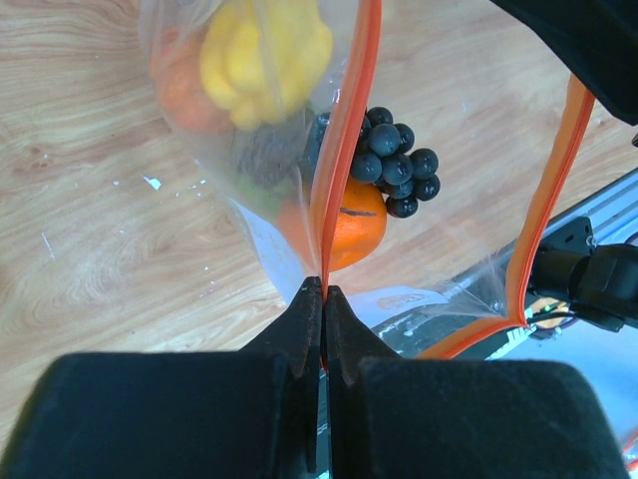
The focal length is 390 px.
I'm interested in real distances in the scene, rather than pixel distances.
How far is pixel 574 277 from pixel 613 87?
0.368 m

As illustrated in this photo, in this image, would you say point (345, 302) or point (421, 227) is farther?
point (421, 227)

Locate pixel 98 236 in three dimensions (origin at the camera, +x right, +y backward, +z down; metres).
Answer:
(-0.186, -0.316, -0.006)

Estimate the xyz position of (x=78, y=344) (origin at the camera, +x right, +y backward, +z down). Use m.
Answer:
(-0.207, -0.323, 0.085)

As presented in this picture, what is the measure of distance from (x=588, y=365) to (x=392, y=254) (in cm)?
41.0

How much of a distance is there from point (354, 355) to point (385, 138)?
0.158 meters

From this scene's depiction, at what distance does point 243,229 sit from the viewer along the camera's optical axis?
355 millimetres

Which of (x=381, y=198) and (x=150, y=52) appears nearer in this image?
(x=381, y=198)

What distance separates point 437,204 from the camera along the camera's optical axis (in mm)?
436

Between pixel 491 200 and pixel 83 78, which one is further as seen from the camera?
pixel 491 200

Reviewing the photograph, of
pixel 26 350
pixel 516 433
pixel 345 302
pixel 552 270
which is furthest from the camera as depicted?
pixel 552 270

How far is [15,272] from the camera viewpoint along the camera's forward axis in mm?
299

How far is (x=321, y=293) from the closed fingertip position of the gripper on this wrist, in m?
0.022

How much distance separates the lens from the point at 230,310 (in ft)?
1.205

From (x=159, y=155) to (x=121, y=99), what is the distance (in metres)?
0.050

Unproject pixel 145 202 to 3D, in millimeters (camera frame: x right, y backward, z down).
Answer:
(-151, -325, -34)

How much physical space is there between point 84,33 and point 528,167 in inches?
18.80

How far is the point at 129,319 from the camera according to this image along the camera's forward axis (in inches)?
13.19

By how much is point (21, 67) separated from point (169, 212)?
5.68 inches

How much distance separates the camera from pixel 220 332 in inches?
14.47

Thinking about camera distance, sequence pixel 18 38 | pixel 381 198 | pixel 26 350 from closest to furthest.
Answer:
pixel 381 198 < pixel 18 38 < pixel 26 350

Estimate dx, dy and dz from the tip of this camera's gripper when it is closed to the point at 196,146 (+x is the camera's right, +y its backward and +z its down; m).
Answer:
(-0.104, -0.168, -0.098)

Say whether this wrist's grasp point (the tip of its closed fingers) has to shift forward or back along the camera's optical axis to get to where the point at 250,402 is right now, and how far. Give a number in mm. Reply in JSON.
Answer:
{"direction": "back", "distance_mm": 117}

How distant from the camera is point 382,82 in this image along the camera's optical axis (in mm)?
387

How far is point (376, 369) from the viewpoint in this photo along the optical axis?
0.112 ft

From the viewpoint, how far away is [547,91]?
47.1 cm

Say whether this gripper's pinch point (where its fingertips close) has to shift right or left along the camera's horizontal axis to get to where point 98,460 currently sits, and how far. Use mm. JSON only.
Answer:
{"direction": "left", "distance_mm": 17}
